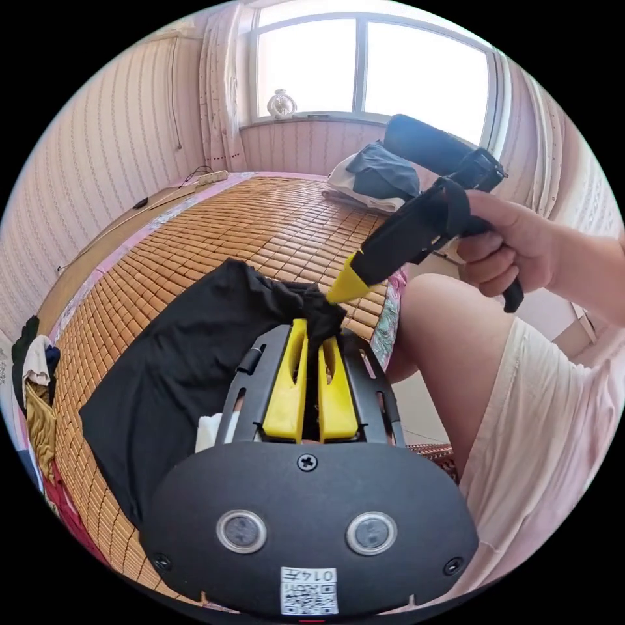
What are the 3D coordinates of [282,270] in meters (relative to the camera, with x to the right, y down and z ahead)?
(-0.065, -0.098, 0.354)

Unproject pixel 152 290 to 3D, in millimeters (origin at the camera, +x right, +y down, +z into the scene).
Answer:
(-389, -69, 328)

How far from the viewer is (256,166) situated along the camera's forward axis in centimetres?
135.2

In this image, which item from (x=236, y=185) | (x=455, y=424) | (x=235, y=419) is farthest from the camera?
(x=236, y=185)

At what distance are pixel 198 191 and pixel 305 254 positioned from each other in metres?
0.993

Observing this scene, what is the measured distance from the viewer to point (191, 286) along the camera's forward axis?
297 millimetres

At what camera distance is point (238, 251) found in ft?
1.292

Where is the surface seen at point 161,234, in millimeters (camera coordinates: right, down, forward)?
(-579, -321, 493)

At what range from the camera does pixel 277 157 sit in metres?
1.239

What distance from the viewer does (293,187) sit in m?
0.685

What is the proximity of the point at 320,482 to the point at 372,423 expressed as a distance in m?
0.030

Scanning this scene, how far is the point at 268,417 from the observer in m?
0.062

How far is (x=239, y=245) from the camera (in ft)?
1.340

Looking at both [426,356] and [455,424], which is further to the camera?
[426,356]

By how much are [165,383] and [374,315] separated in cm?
34.6

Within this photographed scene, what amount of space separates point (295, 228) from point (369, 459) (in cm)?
50.6

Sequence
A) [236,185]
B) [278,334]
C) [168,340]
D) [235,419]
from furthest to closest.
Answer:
1. [236,185]
2. [168,340]
3. [278,334]
4. [235,419]

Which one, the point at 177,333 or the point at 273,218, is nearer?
the point at 177,333

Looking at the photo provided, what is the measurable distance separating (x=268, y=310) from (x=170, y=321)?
0.588 ft

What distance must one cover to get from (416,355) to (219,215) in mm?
716

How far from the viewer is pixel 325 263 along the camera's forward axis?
1.212 ft

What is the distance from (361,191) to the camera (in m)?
0.443

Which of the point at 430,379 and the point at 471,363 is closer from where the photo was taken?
the point at 471,363
